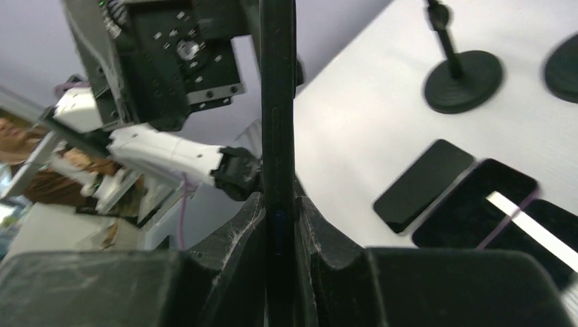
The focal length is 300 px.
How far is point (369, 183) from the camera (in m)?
0.48
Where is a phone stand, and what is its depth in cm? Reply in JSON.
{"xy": [464, 80], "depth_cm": 43.9}
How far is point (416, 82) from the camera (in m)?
0.52
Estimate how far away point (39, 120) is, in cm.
44.5
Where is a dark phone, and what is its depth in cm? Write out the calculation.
Position in the image: (466, 217)
Opposite edges: (453, 189), (492, 230)
Size in the image = sqrt((492 - 453)**2 + (230 - 189)**2) = 57 px
Real size ~ 6.5 cm
Distance = focal length * real size / size in the image = 300 * 6.5 / 57 = 34.2 cm
